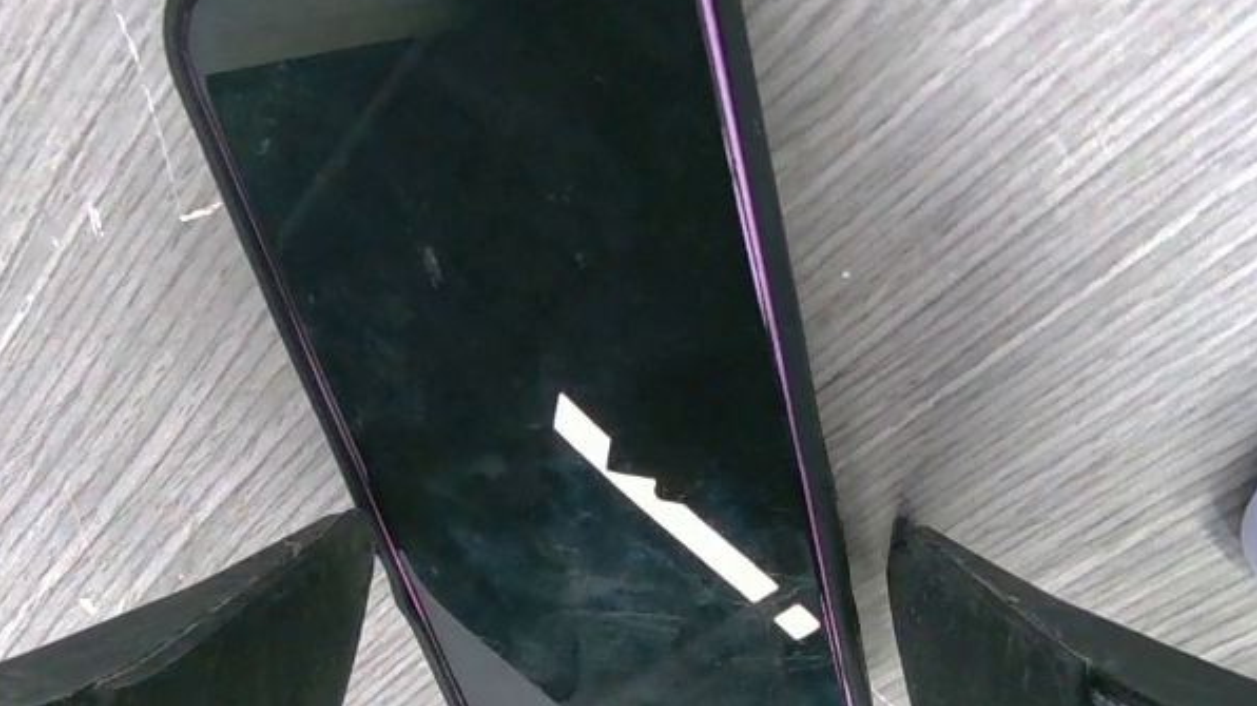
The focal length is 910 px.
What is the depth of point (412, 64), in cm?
11.6
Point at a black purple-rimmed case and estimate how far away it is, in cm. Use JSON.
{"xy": [815, 460], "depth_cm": 13.5}
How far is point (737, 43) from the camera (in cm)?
11.0
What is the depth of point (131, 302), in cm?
15.4
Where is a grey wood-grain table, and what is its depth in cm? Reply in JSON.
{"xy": [1093, 165], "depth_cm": 12.2}
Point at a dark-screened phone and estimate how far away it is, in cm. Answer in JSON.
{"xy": [524, 315], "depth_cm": 13.0}
